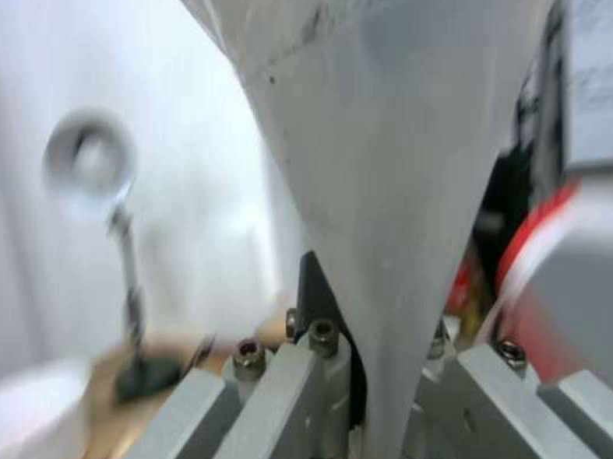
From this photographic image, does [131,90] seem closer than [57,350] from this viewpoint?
Yes

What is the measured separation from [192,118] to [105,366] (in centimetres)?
49.7

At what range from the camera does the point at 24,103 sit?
3.493 ft

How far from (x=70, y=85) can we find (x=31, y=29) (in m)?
0.16

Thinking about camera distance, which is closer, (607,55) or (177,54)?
(177,54)

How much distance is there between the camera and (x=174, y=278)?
0.99 m

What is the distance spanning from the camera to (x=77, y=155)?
2.036ft

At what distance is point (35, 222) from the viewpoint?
116.7cm

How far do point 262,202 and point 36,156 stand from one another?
2.367 feet

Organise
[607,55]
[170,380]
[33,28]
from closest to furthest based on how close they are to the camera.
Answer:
[170,380], [33,28], [607,55]

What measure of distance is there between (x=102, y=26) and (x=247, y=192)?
0.47 m

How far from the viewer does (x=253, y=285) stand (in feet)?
2.72

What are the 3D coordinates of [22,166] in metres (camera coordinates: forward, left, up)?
(1.126, 0.833, 0.139)

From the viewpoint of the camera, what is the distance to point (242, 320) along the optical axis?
863 millimetres

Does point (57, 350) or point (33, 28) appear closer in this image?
point (33, 28)

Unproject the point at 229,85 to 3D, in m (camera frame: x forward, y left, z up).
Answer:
(0.807, 0.164, 0.234)

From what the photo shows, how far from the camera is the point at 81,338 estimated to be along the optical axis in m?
1.20

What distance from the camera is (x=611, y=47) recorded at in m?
1.85

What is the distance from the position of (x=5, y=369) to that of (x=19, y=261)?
9.59 inches

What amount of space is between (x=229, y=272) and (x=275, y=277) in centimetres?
10.3

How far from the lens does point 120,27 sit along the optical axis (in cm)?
88.6

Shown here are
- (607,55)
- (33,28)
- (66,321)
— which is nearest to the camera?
(33,28)

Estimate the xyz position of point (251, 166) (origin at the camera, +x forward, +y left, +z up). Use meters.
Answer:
(0.827, 0.118, 0.106)
